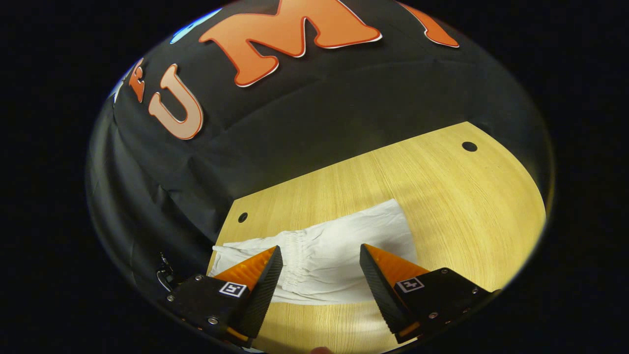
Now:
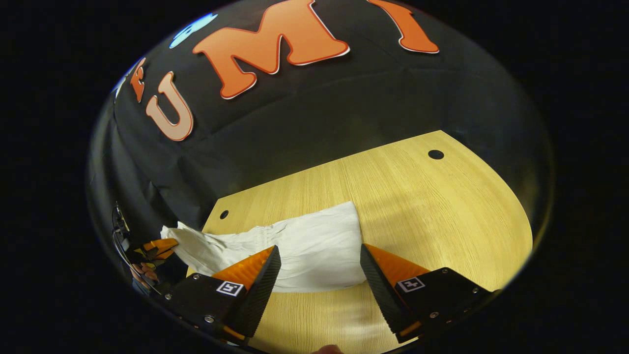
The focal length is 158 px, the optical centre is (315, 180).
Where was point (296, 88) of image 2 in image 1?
[324, 73]
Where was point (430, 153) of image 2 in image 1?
[464, 145]
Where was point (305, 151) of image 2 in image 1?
[334, 144]
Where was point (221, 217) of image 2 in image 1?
[239, 220]
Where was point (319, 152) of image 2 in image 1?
[349, 145]
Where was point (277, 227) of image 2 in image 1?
[313, 233]
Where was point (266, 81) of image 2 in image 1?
[290, 65]
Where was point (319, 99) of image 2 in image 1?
[350, 86]
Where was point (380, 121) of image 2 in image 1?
[413, 111]
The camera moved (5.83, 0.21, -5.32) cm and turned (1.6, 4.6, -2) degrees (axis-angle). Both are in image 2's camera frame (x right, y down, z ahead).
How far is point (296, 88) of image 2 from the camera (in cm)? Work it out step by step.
Same point in image 1: (324, 73)
Lens distortion: too large to triangulate
Depth by eye ≈ 34.9 cm
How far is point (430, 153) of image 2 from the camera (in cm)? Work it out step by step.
Same point in image 1: (464, 145)
Lens distortion: too large to triangulate
Depth by eye ≈ 39.2 cm
